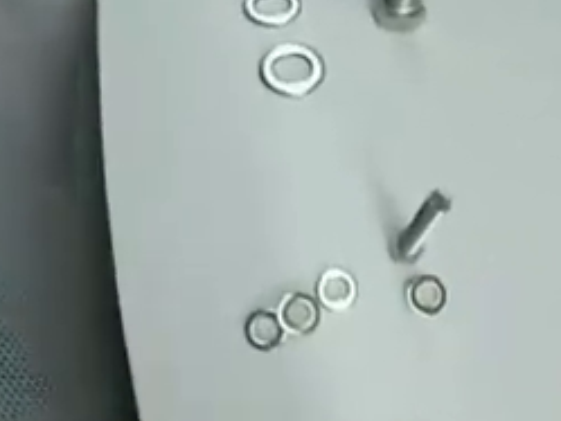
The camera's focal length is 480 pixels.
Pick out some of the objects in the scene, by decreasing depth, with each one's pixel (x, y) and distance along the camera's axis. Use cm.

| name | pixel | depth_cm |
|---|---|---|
| silver metal washer | [269, 75] | 25.3 |
| silver metal washer | [336, 289] | 21.6 |
| silver metal washer | [296, 314] | 21.5 |
| silver metal washer | [264, 329] | 21.4 |
| silver metal washer | [426, 293] | 21.0 |
| silver metal bolt | [411, 242] | 19.7 |

